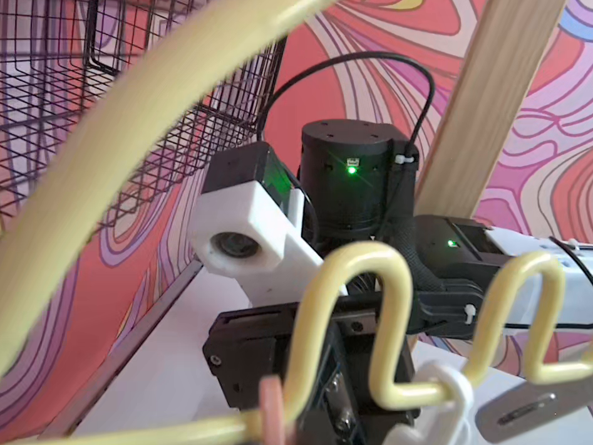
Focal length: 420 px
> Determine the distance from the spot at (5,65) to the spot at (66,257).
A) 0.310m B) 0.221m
A)
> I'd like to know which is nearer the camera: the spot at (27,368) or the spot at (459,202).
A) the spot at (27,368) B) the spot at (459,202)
B)
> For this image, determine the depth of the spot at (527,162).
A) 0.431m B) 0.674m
B)
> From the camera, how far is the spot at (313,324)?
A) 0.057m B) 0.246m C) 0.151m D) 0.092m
D)
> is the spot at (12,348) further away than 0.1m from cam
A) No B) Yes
A)
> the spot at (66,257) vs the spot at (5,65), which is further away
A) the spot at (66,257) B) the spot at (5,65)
B)
